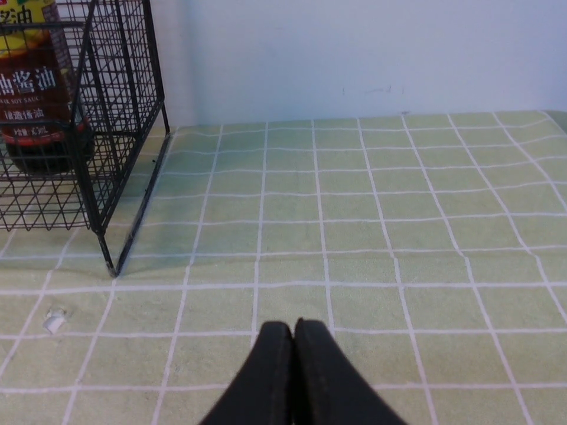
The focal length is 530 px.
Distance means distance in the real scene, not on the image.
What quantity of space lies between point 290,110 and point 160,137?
0.463 feet

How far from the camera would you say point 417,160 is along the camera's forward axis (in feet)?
1.66

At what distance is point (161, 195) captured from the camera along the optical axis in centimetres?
45.1

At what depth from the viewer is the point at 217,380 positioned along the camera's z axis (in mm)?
286

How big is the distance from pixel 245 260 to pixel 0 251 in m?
0.18

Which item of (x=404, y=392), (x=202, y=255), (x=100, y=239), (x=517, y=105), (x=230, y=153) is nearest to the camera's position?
(x=404, y=392)

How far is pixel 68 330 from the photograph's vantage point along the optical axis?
31.4cm

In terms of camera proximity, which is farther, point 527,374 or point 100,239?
point 100,239

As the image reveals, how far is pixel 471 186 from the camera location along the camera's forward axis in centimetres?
46.4

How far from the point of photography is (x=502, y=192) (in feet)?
1.50

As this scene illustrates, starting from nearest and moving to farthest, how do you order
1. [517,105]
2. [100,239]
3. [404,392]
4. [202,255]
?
[404,392] < [100,239] < [202,255] < [517,105]

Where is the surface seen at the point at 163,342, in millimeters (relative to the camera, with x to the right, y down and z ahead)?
(-69, 76, 308)

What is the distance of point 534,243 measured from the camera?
1.305 feet

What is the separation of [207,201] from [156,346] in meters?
0.16

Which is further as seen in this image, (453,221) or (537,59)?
(537,59)

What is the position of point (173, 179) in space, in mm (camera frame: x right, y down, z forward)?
(-98, -30, 474)

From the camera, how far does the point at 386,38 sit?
535mm

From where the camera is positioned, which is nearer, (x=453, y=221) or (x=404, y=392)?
(x=404, y=392)

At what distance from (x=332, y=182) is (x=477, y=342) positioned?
36.5 cm

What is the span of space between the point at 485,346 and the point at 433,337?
0.22 m

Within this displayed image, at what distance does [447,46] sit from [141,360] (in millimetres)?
426

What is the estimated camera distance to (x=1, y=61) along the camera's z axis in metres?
0.35

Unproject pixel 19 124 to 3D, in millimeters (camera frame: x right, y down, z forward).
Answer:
(-158, -53, 316)
